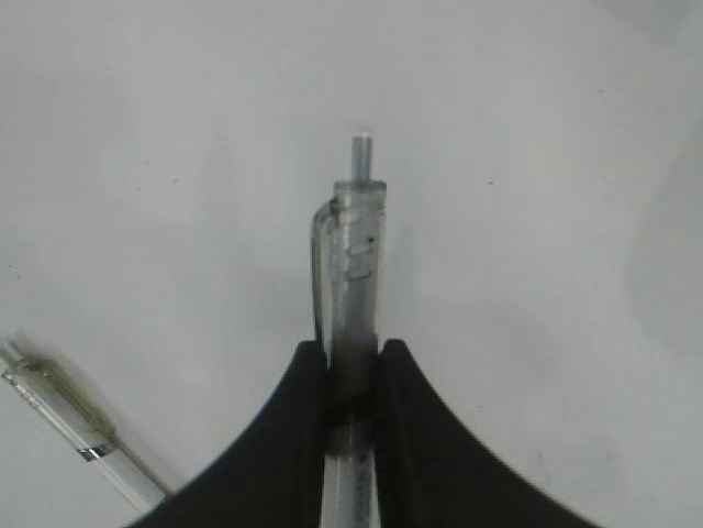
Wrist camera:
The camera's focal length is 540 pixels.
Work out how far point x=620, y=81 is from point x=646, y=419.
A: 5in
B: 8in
A
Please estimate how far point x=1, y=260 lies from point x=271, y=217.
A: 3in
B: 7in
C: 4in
C
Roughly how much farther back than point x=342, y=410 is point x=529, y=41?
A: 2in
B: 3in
B
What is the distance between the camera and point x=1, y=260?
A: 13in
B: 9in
B
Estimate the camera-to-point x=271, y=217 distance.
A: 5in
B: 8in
B
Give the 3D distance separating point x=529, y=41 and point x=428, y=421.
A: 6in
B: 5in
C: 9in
A
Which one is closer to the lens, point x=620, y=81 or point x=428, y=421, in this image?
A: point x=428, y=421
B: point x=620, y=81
A
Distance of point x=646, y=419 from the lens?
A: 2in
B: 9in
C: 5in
B
